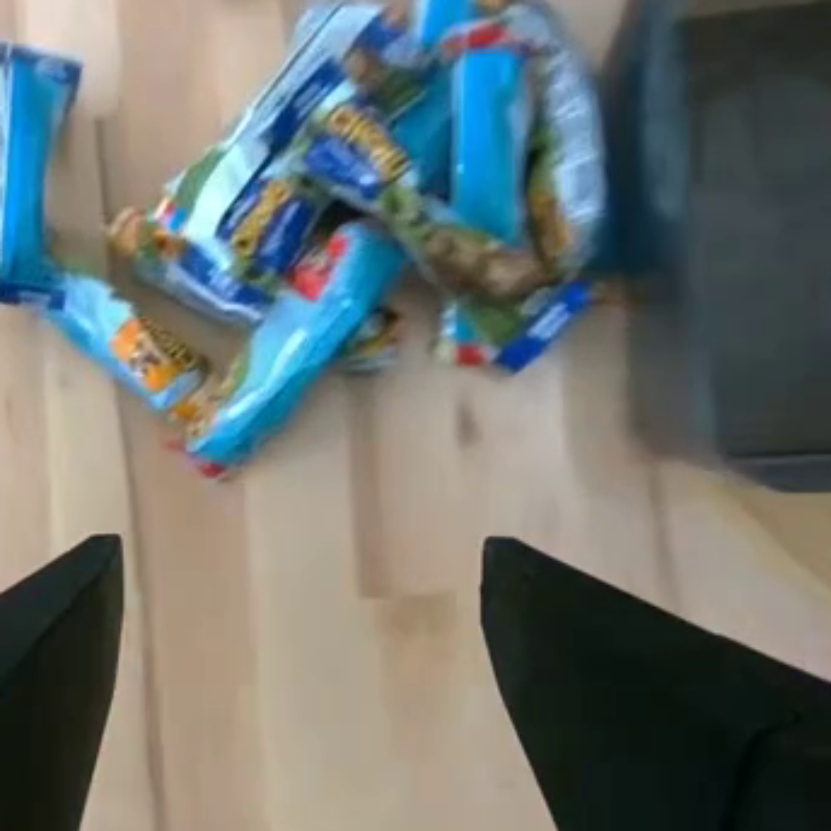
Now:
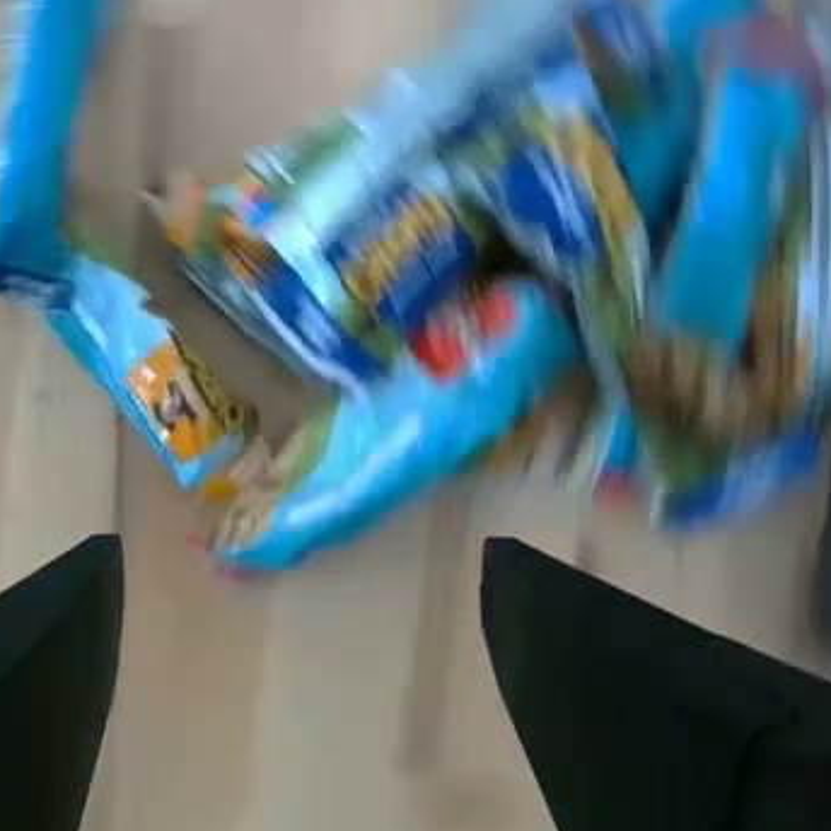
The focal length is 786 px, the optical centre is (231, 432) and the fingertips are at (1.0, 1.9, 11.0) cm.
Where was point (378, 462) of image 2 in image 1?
[282, 364]
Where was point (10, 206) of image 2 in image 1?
[10, 244]
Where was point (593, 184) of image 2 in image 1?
[372, 149]
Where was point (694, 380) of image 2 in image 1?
[478, 261]
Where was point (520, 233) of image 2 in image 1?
[343, 192]
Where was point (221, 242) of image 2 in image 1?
[156, 246]
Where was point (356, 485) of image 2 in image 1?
[271, 381]
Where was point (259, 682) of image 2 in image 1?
[247, 549]
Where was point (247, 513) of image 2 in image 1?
[203, 417]
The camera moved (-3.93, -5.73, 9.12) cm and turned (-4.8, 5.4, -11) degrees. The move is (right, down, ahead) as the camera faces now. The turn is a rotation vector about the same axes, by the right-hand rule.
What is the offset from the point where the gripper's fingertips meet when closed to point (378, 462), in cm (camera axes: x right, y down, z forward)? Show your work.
Match in image 1: (282, 364)
Lens distortion: small
Without the rotation = (282, 364) rotated by (4.8, -5.4, 11) degrees = (227, 302)
Disparity in y = 302 − 462 = -160 px
Pixels from centre = 302 − 432 = -130 px
Depth = (focal length × move down − pixels from centre × move ahead) / disparity = (786 × (-5.73) − (-130) × 9.12) / (-160) = (-4503.78 − (-1185.6)) / (-160) = -3318.18 / (-160) = 20.7 cm
Right of the camera = (x − centre x) × depth / focal length = (378 − 231) × 20.7 / 786 = 3.9 cm
Down from the camera = (y − centre y) × depth / focal length = (462 − 432) × 20.7 / 786 = 0.8 cm
Offset = (right, down, depth) − fingertips = (3.9, 0.8, 20.7) − (1.0, 1.9, 11.0) = (2.9, -1.1, 9.7) cm
Would the fingertips close on that exact spot? no
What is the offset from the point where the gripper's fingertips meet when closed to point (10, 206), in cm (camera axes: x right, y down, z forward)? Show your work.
Match in image 1: (10, 244)
Lens distortion: small
Without the rotation = (10, 244) rotated by (4.8, -5.4, 11) degrees = (-30, 118)
Disparity in y = 118 − 206 = -88 px
Pixels from centre = 118 − 432 = -314 px
Depth = (focal length × move down − pixels from centre × move ahead) / disparity = (786 × (-5.73) − (-314) × 9.12) / (-88) = (-4503.78 − (-2863.68)) / (-88) = -1640.1 / (-88) = 18.6 cm
Right of the camera = (x − centre x) × depth / focal length = (10 − 231) × 18.6 / 786 = -5.2 cm
Down from the camera = (y − centre y) × depth / focal length = (206 − 432) × 18.6 / 786 = -5.3 cm
Offset = (right, down, depth) − fingertips = (-5.2, -5.3, 18.6) − (1.0, 1.9, 11.0) = (-6.2, -7.2, 7.6) cm
Would the fingertips close on that exact spot? no
